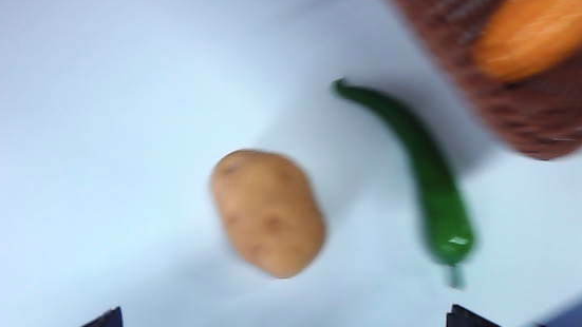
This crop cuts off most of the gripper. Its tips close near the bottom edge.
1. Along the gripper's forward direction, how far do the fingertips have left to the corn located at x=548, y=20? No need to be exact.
Approximately 161mm
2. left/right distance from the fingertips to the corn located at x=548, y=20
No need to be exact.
138mm to the right
